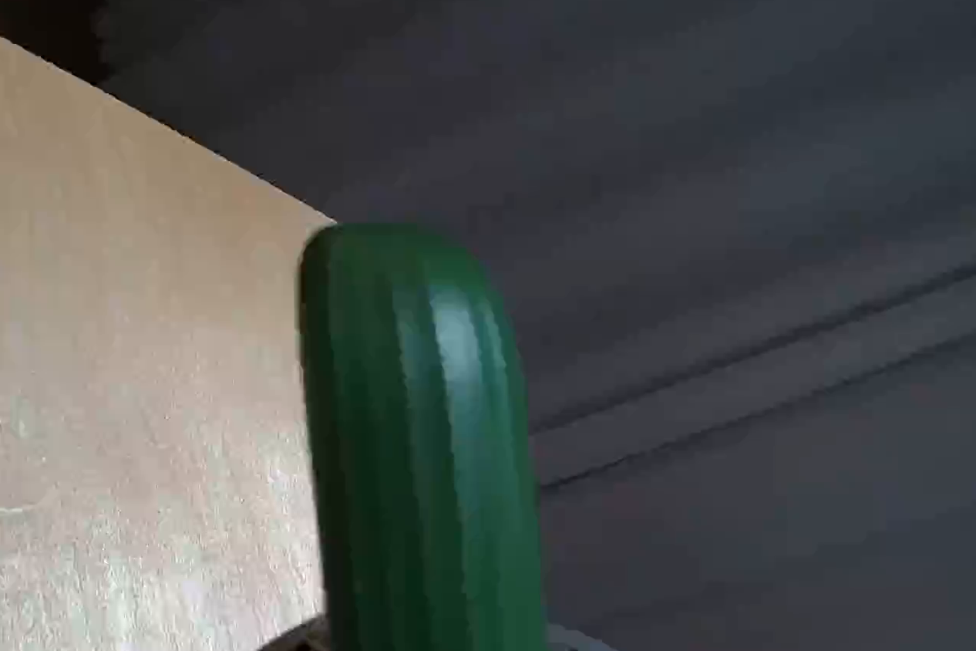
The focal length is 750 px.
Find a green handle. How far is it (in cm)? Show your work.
Pixel: (415, 394)
Opposite edges: (317, 513), (535, 491)
Size in pixels = sqrt((535 - 317)**2 + (513 - 491)**2) = 219 px
Real size ~ 2.8 cm
Distance from the camera = focal length * real size / size in pixels = 750 * 2.8 / 219 = 9.6 cm
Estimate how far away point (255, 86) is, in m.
1.26
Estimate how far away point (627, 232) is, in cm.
101.8
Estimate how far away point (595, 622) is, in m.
1.03
